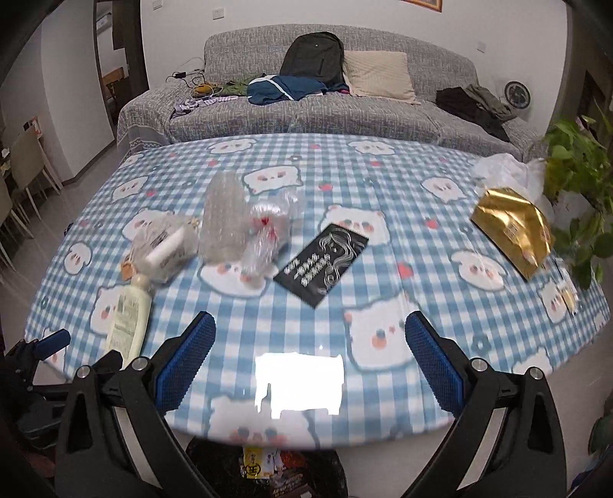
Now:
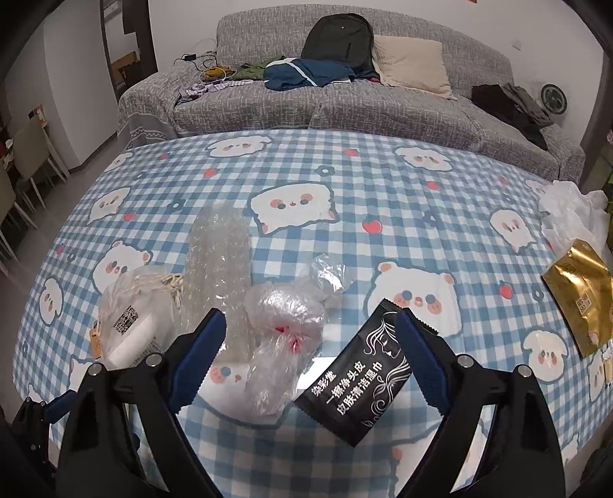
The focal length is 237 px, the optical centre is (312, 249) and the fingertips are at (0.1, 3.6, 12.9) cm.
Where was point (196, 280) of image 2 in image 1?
[213, 212]
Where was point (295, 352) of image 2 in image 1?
[272, 239]
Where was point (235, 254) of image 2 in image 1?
[236, 201]
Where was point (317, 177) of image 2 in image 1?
[289, 162]
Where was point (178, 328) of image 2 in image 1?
[197, 243]
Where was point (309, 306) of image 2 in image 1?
[280, 208]
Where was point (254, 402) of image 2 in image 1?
[245, 273]
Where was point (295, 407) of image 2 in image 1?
[273, 282]
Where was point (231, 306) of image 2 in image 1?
[234, 226]
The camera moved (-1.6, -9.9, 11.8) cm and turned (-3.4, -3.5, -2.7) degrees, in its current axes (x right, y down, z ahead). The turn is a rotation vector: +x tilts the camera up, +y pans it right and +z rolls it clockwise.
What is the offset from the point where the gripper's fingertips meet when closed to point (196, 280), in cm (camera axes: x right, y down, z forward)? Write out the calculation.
In image 1: (213, 212)
Lens distortion: too large to triangulate
Estimated depth ≈ 17.2 cm
Right of the camera ≈ -9.3 cm
Down from the camera ≈ 2.5 cm
Offset = (right, down, depth) − fingertips = (-9.3, 2.5, 17.2) − (0.1, 3.6, 12.9) = (-9.4, -1.1, 4.3) cm
Between the fingers? no
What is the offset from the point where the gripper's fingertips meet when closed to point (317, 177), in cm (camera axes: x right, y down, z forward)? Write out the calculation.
In image 1: (289, 162)
Lens distortion: too large to triangulate
Estimated depth ≈ 31.3 cm
Right of the camera ≈ 0.7 cm
Down from the camera ≈ -9.8 cm
Offset = (right, down, depth) − fingertips = (0.7, -9.8, 31.3) − (0.1, 3.6, 12.9) = (0.6, -13.4, 18.4) cm
Between the fingers? no
